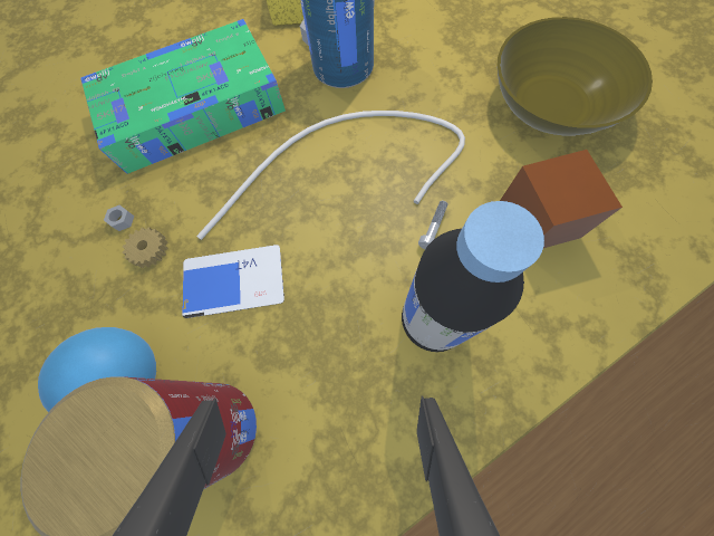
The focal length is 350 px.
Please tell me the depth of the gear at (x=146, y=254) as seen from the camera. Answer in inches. ~11.9 inches
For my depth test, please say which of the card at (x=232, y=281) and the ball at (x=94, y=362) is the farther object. the card
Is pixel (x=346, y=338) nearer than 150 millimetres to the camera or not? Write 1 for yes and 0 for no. 0
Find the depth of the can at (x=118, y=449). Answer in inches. ~5.8 inches
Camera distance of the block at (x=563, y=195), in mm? ~256 millimetres
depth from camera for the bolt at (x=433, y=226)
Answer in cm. ~29.8 centimetres
